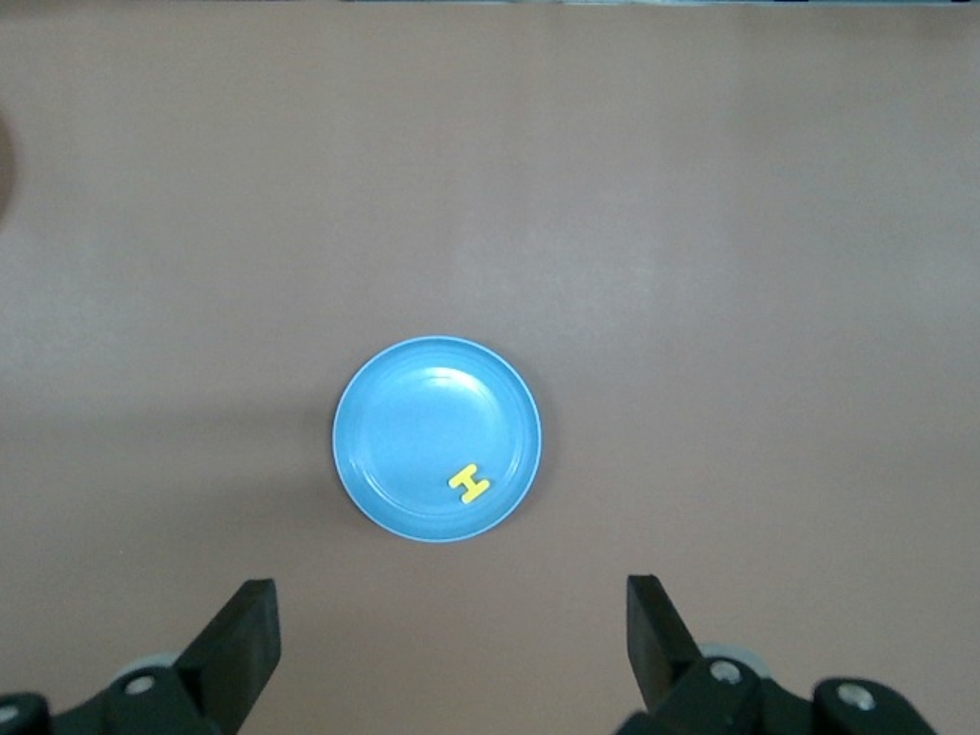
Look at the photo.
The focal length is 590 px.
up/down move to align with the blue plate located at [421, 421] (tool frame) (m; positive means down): 0.039
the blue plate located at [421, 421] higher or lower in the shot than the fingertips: higher
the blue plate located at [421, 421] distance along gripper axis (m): 0.413
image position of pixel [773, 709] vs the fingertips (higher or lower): lower
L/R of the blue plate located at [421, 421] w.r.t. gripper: left
